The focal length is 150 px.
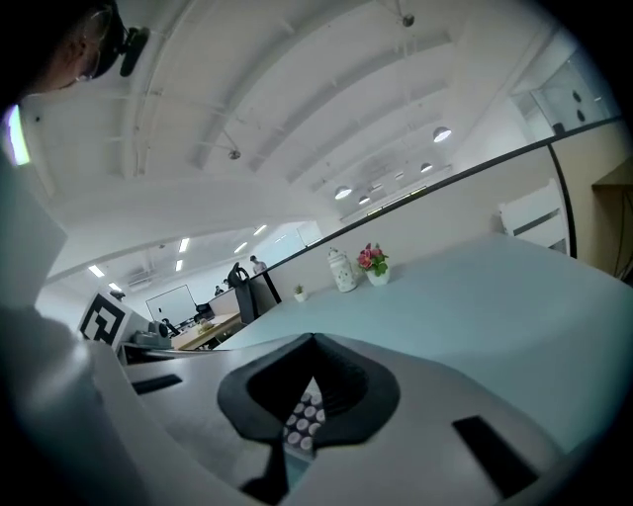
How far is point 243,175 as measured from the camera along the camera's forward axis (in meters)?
3.07

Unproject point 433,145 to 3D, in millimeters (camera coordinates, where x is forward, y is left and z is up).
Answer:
(3549, -4009, 3802)

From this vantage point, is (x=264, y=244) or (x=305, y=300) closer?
(x=305, y=300)

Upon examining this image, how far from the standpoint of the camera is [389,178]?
4947 mm

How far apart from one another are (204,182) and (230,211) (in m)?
0.80

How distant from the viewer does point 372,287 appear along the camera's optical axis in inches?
20.82

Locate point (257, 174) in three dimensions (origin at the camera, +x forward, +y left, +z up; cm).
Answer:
(345.1, 152.7, 217.1)

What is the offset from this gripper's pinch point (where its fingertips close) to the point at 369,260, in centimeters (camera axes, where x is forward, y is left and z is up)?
(35.9, -18.0, 4.2)

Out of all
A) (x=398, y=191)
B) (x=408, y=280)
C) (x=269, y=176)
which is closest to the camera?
(x=408, y=280)

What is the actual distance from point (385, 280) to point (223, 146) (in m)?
2.86

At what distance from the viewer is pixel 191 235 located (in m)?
1.99

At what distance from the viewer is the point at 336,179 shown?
5.01 m

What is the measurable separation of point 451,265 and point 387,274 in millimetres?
209

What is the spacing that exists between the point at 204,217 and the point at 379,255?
2832 millimetres

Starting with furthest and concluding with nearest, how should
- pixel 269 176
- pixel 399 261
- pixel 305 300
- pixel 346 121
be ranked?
pixel 269 176, pixel 346 121, pixel 305 300, pixel 399 261

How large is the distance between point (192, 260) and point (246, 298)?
4896 millimetres

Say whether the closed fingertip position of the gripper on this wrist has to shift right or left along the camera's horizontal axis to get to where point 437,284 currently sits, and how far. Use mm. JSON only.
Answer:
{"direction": "right", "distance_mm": 326}

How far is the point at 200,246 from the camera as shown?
3.95 metres

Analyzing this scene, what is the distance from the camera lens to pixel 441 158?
3.74 m

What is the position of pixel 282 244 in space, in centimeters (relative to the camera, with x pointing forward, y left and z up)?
(569.5, 131.3, 48.9)

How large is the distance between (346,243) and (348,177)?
5367mm

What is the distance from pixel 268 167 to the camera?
11.185 ft

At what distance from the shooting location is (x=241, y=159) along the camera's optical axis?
9.020ft

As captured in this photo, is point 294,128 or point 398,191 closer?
point 294,128

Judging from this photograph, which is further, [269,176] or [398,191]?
[398,191]

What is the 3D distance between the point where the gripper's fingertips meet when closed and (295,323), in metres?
0.46

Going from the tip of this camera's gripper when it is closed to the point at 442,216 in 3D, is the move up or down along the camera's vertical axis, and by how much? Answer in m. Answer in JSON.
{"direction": "up", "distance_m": 0.210}
